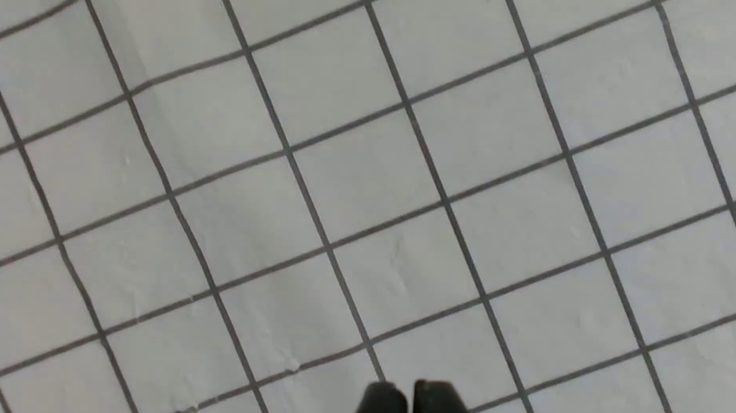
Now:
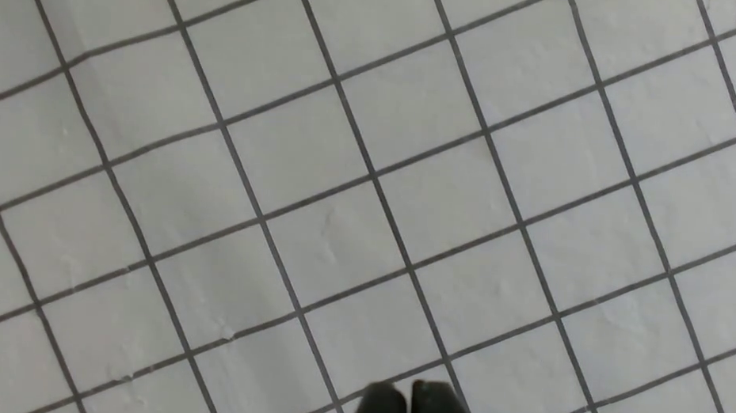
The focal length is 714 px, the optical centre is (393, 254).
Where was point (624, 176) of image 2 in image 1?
[720, 201]
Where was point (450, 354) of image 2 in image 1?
[527, 388]
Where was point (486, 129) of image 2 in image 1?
[567, 152]
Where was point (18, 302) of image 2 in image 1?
[82, 332]
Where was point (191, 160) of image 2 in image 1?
[256, 187]
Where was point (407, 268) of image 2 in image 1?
[481, 298]
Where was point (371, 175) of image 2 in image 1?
[442, 201]
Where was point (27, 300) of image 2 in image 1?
[91, 330]
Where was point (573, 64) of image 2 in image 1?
[664, 82]
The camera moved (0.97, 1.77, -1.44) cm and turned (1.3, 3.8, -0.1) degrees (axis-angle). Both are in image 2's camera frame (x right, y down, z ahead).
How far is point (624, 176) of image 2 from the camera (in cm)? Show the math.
Same point in image 1: (720, 201)
Lens distortion: small
Without the rotation = (720, 201) rotated by (-1.3, -3.8, 0.1) degrees = (664, 219)
Shift in y = 219 − 176 = 43 px
Pixels from centre = 219 − 254 = -35 px
Depth = (focal length × move down − pixels from centre × move ahead) ÷ shift = (714 × 1.77 − (-35) × (-1.44)) ÷ 43 = (1263.78 − 50.4) ÷ 43 = 1213.38 ÷ 43 = 28.2 cm
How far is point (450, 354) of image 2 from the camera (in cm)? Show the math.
Same point in image 1: (527, 388)
Lens distortion: small
Without the rotation = (527, 388) rotated by (-1.3, -3.8, 0.1) degrees = (479, 404)
Shift in y = 404 − 354 = 50 px
Pixels from centre = 404 − 254 = 150 px
Depth = (focal length × move down − pixels from centre × move ahead) ÷ shift = (714 × 1.77 − 150 × (-1.44)) ÷ 50 = (1263.78 − (-216)) ÷ 50 = 1479.78 ÷ 50 = 29.6 cm
